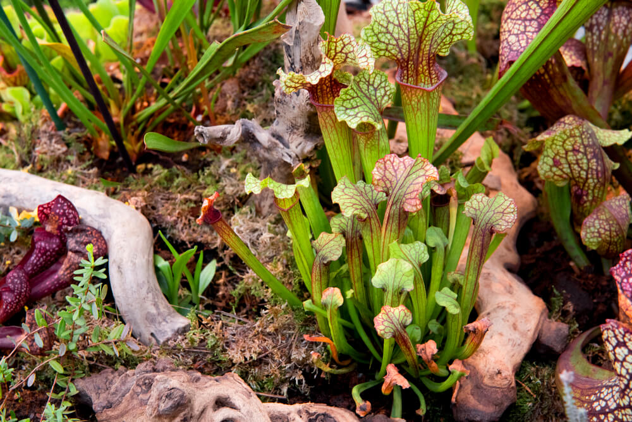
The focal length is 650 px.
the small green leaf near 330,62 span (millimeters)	57
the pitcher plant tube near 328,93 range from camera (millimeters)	415
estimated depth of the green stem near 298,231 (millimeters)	416
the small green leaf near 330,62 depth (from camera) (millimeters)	381
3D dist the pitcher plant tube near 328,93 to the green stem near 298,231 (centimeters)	9
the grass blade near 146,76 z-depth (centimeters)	50
